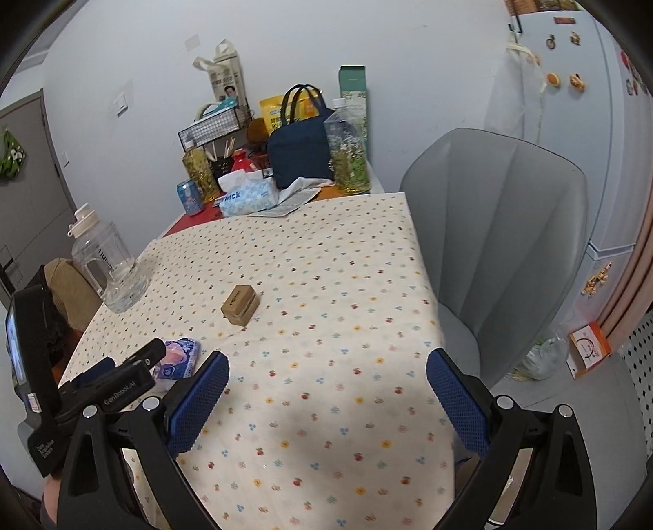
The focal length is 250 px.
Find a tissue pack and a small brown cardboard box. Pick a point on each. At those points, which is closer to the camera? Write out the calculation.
Tissue pack: pixel (257, 195), depth ≈ 55.9 cm
Small brown cardboard box: pixel (241, 304), depth ≈ 30.6 cm
Comparison: 30.6 < 55.9
Answer: small brown cardboard box
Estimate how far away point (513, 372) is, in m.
0.77
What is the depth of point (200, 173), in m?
0.72
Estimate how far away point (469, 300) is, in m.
0.56
